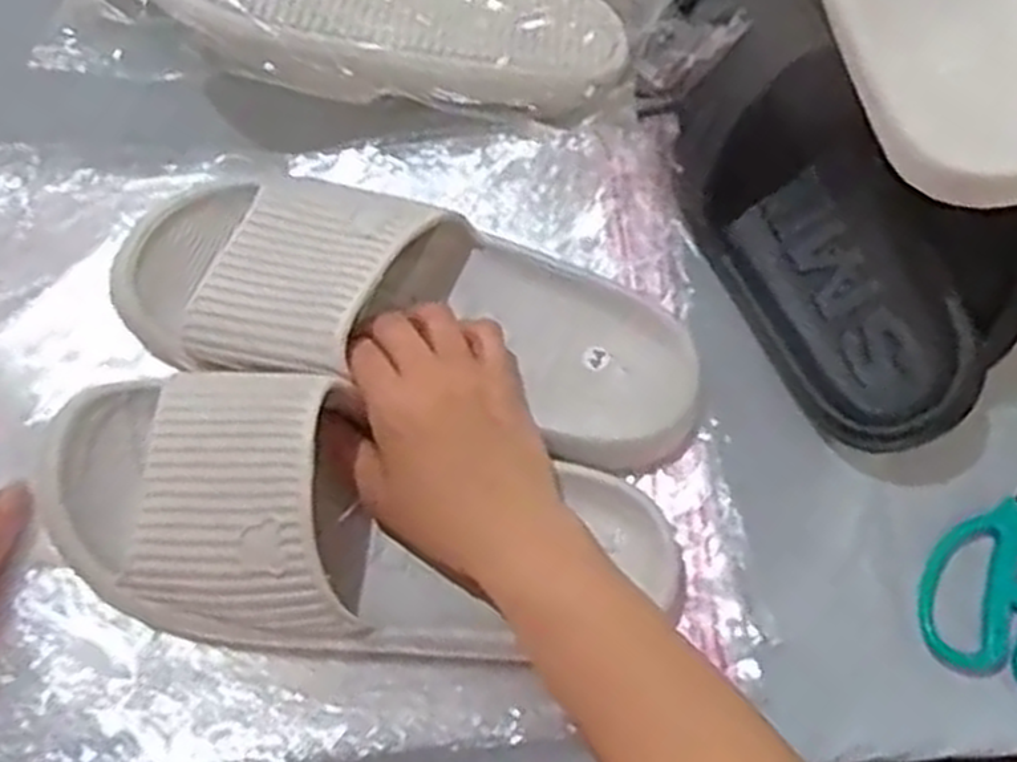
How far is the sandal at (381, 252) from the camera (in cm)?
50.5
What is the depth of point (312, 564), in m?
0.424
